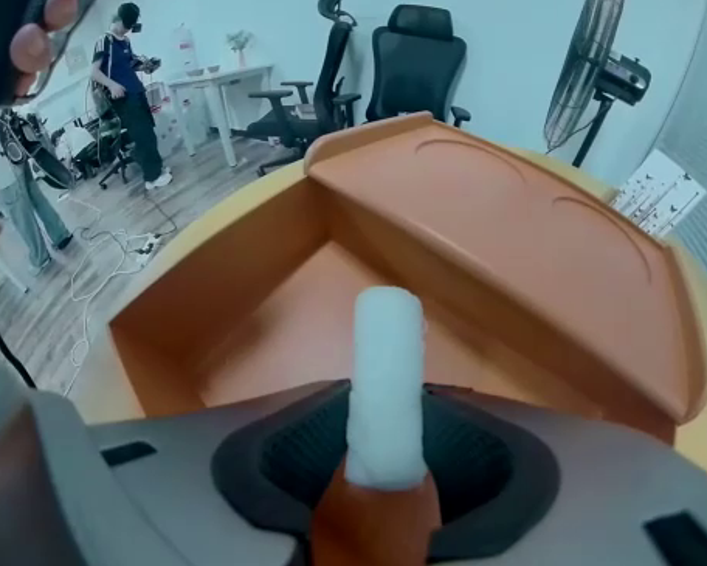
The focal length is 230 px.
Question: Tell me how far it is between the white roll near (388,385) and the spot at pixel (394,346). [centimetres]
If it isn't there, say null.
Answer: 1.7

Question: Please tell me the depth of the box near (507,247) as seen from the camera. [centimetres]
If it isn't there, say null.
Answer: 9.5

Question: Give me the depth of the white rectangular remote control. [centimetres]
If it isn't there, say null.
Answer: null

